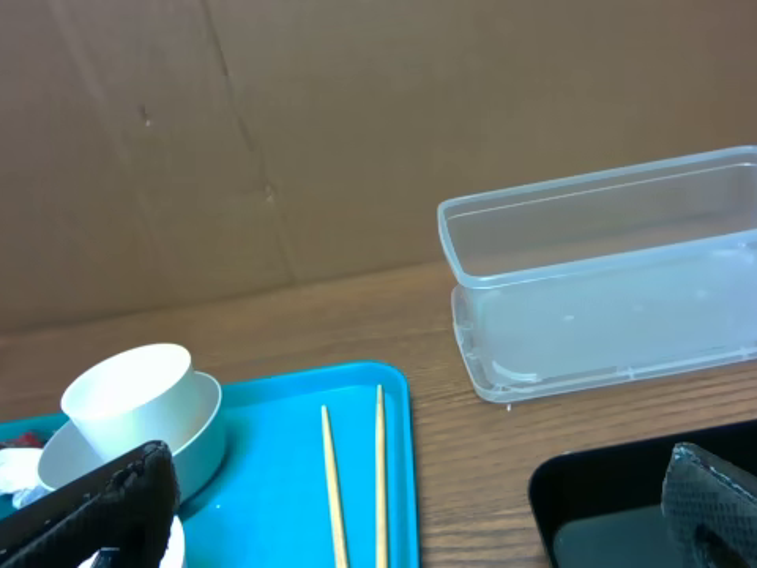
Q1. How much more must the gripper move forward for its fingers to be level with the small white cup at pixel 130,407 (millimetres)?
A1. around 171 millimetres

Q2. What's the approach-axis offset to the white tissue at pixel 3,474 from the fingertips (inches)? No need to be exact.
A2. around 8 inches

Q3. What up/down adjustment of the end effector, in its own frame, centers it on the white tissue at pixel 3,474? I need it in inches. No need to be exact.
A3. 8 inches down

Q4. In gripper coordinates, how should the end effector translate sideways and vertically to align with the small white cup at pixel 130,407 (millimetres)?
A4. 172 millimetres to the left, 122 millimetres down

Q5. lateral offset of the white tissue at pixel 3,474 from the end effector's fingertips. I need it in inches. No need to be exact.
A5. 11 inches to the left

